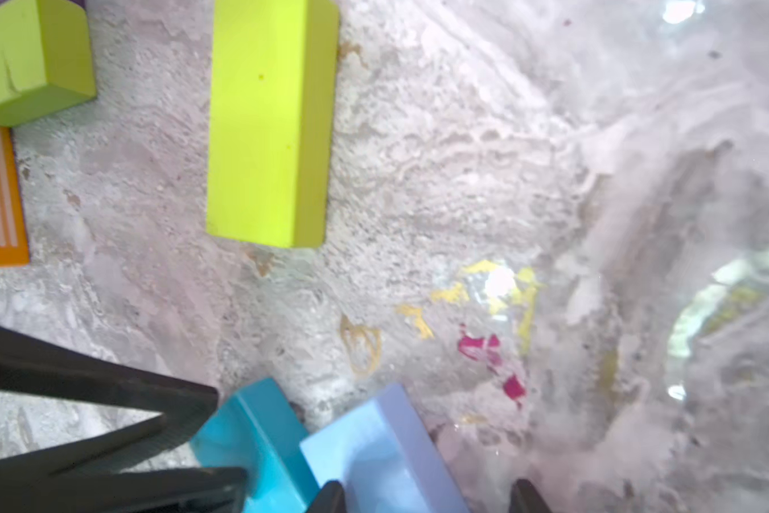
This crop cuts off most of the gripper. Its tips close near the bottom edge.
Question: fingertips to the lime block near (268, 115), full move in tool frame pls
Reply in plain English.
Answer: From the current fingertip position, the lime block near (268, 115) is reached by moving 4.0 centimeters to the left, 8.0 centimeters up and 4.2 centimeters forward.

